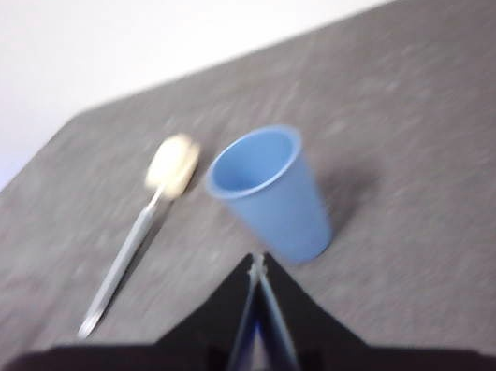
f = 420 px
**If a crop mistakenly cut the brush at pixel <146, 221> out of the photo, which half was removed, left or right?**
left

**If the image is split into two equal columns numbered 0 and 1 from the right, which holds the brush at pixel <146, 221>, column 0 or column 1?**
column 1

